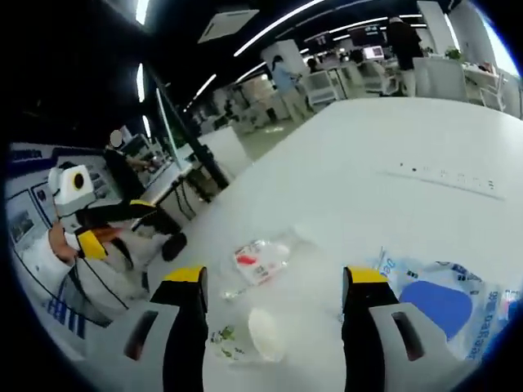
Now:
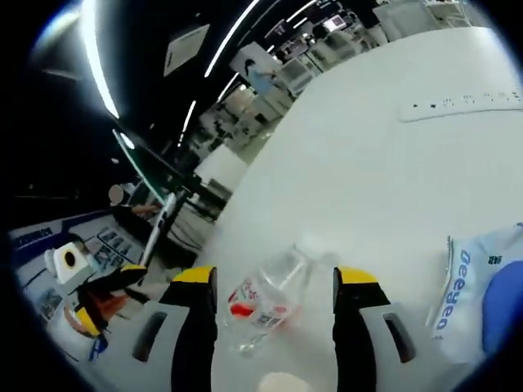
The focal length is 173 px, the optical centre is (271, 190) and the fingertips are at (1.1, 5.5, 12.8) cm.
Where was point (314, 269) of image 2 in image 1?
[298, 248]
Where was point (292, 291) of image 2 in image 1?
[280, 258]
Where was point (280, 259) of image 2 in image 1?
[271, 235]
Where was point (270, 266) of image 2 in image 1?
[263, 239]
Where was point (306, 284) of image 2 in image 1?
[289, 256]
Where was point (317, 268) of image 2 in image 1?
[300, 247]
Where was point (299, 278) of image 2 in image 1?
[287, 250]
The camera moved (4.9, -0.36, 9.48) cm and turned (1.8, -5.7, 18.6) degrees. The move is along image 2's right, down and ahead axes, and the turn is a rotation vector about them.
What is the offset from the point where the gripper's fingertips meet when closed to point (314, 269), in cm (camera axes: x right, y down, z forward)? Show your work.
In image 1: (298, 248)
Lens distortion: too large to triangulate
Estimated depth ≈ 17.1 cm
Right of the camera ≈ 4.7 cm
Down from the camera ≈ 8.7 cm
From the fingertips = (right, down, depth) - fingertips = (4.7, 8.7, 17.1) - (1.1, 5.5, 12.8) = (3.6, 3.2, 4.3) cm
Would closing now pinch that exact spot? no
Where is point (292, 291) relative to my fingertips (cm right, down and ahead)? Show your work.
In image 1: (280, 258)
Lens distortion: too large to triangulate
Estimated depth ≈ 13.9 cm
Right of the camera ≈ 1.9 cm
Down from the camera ≈ 9.3 cm
From the fingertips = (right, down, depth) - fingertips = (1.9, 9.3, 13.9) - (1.1, 5.5, 12.8) = (0.8, 3.8, 1.1) cm
Would closing now pinch that exact spot? no
